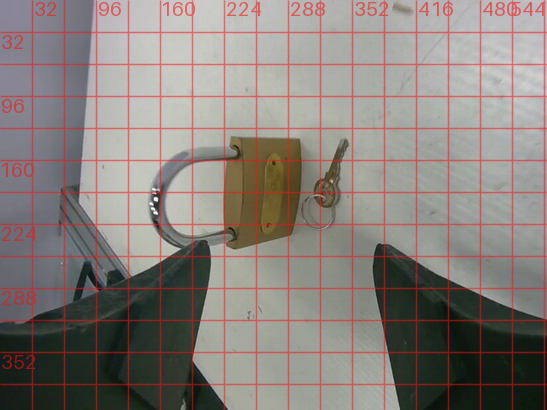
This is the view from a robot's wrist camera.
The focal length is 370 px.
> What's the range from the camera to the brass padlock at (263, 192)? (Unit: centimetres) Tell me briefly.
About 22.6 cm.
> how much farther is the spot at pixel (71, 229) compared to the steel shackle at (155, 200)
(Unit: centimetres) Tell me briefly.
39.8 cm.
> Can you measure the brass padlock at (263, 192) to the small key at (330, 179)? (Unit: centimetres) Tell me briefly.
roughly 4.1 cm
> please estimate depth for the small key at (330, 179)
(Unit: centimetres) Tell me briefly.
Roughly 22.6 cm from the viewpoint.
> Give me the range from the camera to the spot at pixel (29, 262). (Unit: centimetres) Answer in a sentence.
The camera is 61.7 cm from the spot at pixel (29, 262).
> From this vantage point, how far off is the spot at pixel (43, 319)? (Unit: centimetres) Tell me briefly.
Estimated at 7.9 cm.
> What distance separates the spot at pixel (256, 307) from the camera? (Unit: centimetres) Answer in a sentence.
It's about 29.5 cm away.
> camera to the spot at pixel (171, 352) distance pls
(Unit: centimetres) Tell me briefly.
Maybe 10.7 cm.
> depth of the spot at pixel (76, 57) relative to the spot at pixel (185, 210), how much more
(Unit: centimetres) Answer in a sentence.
It's 15.1 cm farther away.
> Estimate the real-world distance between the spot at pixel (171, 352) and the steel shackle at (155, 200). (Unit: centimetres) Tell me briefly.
About 9.4 cm.
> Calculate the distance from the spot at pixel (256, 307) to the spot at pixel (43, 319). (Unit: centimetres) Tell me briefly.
About 22.6 cm.
